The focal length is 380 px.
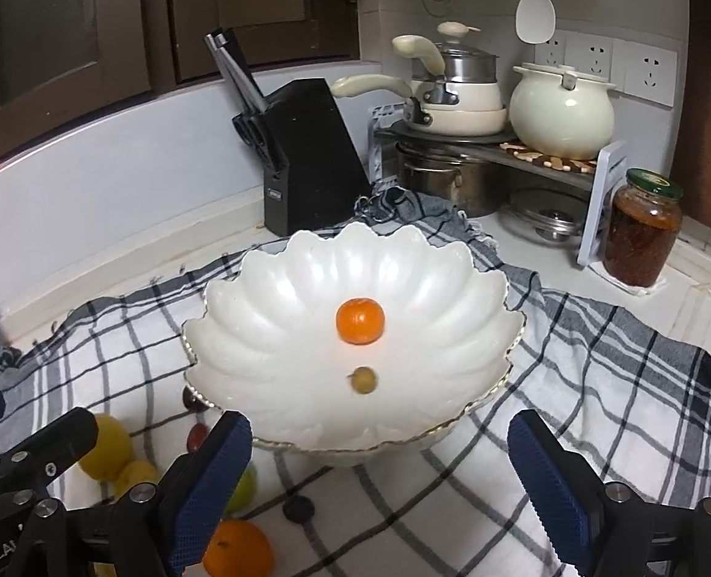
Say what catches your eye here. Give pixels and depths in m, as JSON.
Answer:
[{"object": "jar", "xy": [642, 232], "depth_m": 0.365}, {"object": "cream casserole", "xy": [564, 112], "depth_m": 0.400}, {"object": "black knife block", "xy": [307, 152], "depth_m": 0.504}, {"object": "hanging spoon", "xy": [534, 6], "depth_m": 0.385}]

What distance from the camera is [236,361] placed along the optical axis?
328 millimetres

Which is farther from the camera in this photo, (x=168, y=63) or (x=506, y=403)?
(x=168, y=63)

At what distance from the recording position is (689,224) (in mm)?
411

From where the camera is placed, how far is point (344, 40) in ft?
2.06

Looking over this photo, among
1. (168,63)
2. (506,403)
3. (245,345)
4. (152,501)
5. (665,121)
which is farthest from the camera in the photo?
(168,63)

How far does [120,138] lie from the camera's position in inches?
17.21

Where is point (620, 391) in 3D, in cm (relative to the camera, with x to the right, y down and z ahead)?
(24.4, 9.2, 27.7)

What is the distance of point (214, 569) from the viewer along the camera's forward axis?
6.68 inches

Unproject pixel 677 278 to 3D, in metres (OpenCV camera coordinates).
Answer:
(0.488, -0.024, 0.421)

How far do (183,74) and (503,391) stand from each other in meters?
0.63

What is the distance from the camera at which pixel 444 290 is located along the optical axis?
0.38m

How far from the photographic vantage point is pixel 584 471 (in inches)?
2.74

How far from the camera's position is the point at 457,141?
0.52m

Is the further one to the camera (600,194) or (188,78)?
(188,78)

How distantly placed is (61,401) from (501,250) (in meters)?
0.60

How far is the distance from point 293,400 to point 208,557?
0.15m

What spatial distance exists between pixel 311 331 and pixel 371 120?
1.336ft
